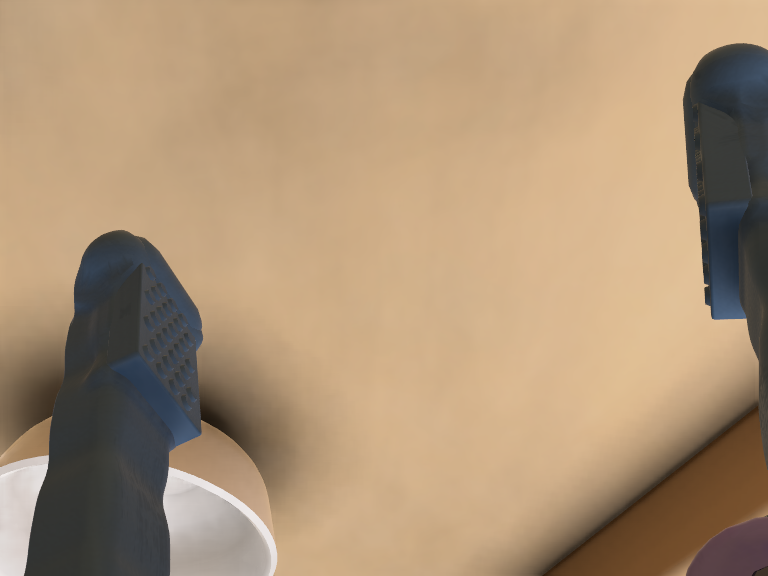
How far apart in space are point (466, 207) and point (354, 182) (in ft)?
0.114

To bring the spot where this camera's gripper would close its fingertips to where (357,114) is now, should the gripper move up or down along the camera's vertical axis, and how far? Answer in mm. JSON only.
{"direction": "up", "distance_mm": 31}

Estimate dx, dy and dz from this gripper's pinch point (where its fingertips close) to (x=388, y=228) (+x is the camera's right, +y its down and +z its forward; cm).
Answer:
(-0.4, -0.2, 7.7)

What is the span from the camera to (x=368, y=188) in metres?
0.203

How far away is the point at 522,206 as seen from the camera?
20.6cm

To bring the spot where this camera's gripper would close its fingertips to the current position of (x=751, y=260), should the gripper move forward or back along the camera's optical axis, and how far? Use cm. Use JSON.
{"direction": "back", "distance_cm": 5.0}

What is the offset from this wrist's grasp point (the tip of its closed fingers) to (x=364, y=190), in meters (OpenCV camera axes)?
(-0.011, -0.013, 0.068)

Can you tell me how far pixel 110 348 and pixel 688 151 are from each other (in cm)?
10.3

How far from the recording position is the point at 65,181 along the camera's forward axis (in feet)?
0.661

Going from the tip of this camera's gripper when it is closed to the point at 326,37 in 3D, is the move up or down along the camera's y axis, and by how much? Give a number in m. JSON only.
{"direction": "up", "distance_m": 0.048}

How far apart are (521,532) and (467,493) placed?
41 mm

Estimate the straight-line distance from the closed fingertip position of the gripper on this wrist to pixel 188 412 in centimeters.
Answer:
5.7

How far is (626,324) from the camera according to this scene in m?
0.236

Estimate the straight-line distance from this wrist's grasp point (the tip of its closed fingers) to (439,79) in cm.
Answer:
6.2

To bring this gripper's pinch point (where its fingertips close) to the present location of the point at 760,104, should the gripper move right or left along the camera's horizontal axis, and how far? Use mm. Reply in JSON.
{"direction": "right", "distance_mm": 51}

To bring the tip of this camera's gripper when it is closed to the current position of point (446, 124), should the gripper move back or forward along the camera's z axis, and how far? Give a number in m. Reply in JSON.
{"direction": "forward", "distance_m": 0.055}

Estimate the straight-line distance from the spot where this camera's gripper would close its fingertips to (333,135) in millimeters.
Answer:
66

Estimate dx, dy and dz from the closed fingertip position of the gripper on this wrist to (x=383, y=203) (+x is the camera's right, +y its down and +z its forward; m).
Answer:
(-0.006, -0.009, 0.071)

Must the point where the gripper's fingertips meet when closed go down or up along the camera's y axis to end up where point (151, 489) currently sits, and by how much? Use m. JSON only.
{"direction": "down", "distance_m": 0.046}

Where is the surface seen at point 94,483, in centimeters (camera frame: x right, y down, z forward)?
(-3.8, 2.6, 9.1)
